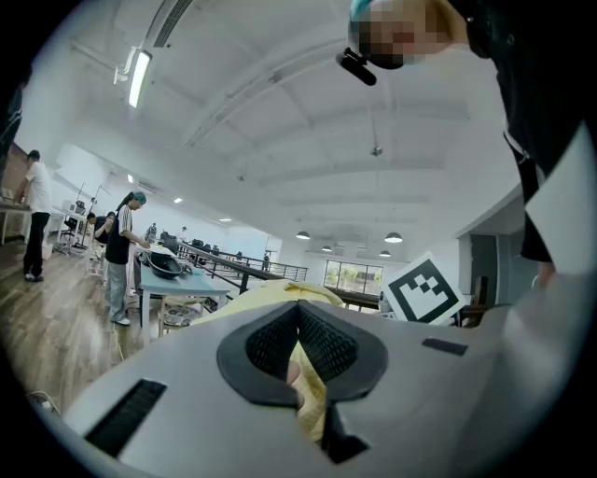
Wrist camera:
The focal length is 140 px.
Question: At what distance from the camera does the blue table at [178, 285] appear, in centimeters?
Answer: About 93.9 cm

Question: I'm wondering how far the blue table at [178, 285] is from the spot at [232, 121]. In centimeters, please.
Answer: About 304.1 cm

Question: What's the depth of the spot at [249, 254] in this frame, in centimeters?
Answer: About 536.0 cm

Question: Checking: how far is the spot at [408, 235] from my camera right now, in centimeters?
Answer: About 530.6 cm

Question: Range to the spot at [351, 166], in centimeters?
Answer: About 324.8 cm

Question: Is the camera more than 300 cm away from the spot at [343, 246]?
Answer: Yep

